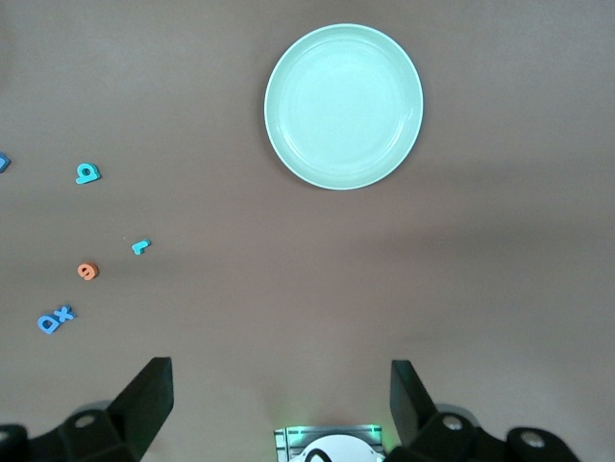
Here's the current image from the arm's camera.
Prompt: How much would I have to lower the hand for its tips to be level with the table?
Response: The drop is 38 centimeters.

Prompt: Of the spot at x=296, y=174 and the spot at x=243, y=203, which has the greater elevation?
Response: The spot at x=296, y=174 is higher.

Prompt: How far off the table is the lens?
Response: It's 51 centimeters up.

